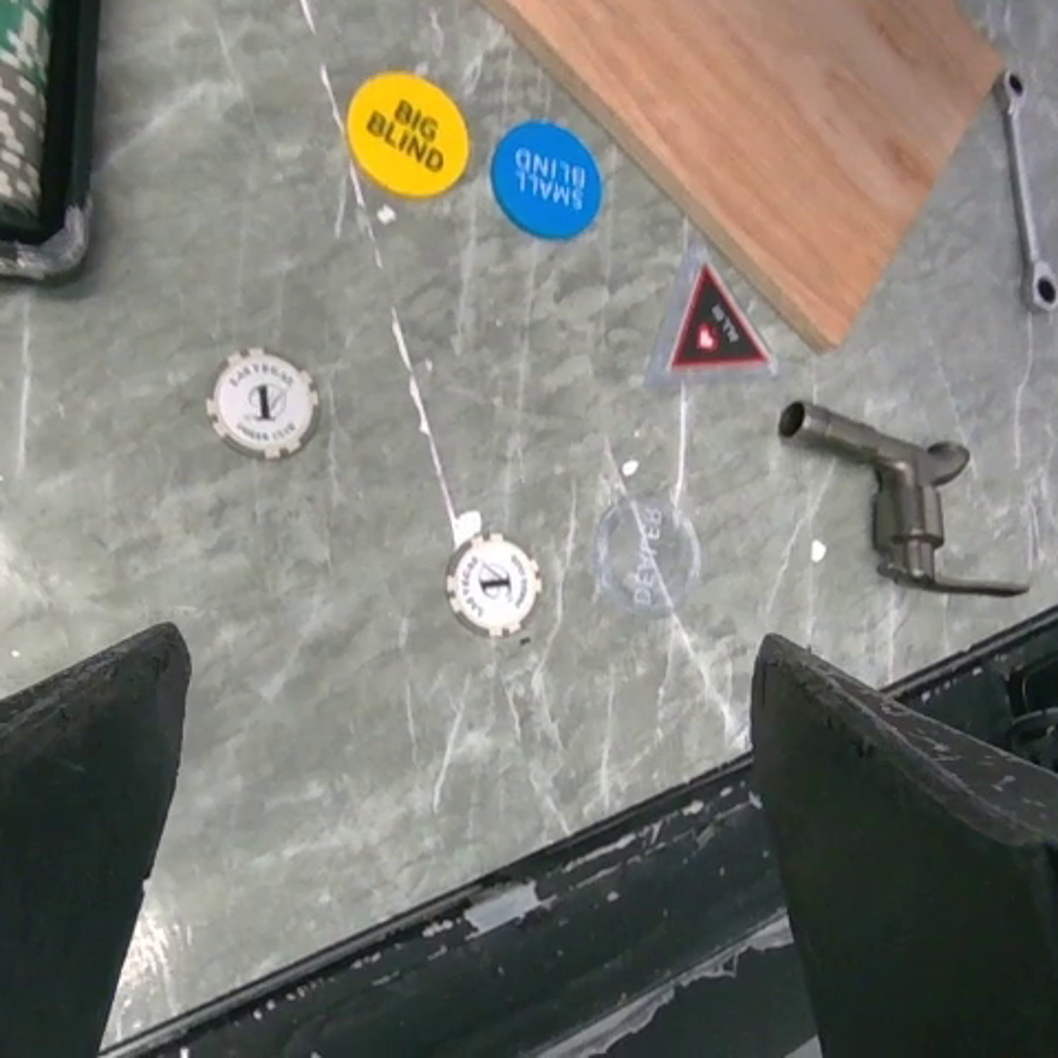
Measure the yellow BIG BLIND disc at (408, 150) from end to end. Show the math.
True span: about 5.1 cm
Endpoints: (408, 73), (408, 197)
Span in pixels = 197 - 73 = 124 px
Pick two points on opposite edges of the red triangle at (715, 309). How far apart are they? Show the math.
True span: about 4.6 cm
Endpoints: (713, 269), (720, 368)
Span in pixels = sqrt((720 - 713)^2 + (368 - 269)^2) = 99 px
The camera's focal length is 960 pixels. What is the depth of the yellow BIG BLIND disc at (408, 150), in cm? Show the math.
Distance = focal length * true span / span in pixels = 960 * 5.1 / 124 = 39.5 cm
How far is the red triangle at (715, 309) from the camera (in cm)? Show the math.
Distance = focal length * true span / span in pixels = 960 * 4.6 / 99 = 44.6 cm
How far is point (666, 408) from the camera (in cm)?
41.7
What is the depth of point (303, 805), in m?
0.34
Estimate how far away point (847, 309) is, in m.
0.45
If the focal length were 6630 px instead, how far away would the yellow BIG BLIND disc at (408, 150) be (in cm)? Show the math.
Distance = focal length * true span / span in pixels = 6630 * 5.1 / 124 = 272.7 cm
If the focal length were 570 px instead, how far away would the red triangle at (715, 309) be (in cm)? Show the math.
Distance = focal length * true span / span in pixels = 570 * 4.6 / 99 = 26.5 cm
